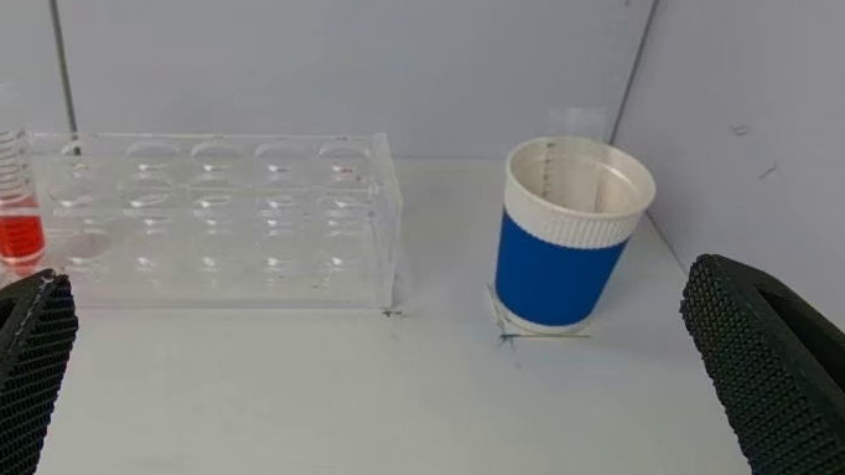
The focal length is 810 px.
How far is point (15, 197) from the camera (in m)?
0.425
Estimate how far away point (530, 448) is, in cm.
39.7
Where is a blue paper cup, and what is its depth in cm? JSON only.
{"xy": [577, 185], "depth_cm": 44.6}
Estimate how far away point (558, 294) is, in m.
0.432
